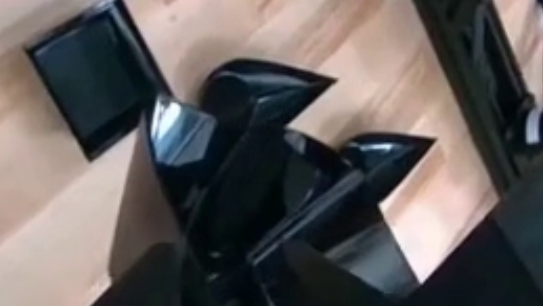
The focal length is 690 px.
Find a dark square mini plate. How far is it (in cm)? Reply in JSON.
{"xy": [91, 59], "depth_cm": 32.8}
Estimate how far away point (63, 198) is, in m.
0.33
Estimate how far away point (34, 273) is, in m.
0.31
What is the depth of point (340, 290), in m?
0.09
